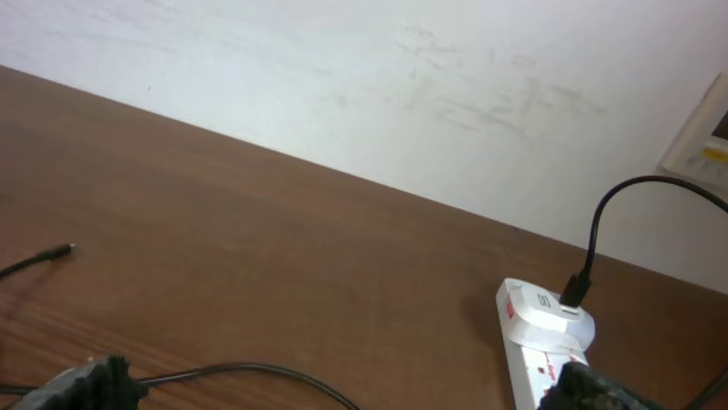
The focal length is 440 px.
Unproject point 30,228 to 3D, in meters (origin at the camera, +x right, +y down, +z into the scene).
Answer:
(-0.276, 0.019, 0.352)

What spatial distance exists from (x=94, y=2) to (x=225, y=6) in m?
0.18

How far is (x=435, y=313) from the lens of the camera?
0.41 meters

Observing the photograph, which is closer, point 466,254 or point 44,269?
point 44,269

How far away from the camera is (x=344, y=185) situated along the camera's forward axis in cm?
59.6

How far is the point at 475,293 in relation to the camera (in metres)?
0.46

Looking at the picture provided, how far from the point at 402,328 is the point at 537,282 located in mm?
219

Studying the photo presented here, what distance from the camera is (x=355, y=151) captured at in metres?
0.62

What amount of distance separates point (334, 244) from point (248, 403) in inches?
8.49

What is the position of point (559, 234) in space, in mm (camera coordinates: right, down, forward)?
(279, 43, 641)

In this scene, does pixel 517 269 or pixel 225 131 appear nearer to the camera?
pixel 517 269

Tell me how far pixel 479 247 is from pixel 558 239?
16.3cm

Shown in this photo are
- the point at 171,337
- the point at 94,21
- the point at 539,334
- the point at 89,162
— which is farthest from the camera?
the point at 94,21

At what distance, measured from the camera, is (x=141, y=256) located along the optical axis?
36.1 centimetres

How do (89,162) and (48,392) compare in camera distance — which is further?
(89,162)

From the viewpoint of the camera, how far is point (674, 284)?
626 millimetres

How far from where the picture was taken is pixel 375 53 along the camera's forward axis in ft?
1.85

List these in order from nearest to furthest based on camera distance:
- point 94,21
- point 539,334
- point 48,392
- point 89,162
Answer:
point 48,392
point 539,334
point 89,162
point 94,21

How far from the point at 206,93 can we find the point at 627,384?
0.59m

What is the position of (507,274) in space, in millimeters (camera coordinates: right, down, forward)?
(166, 81, 516)

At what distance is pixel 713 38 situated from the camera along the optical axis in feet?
1.70

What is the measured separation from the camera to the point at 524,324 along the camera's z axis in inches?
13.90

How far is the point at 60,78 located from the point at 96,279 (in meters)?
0.45
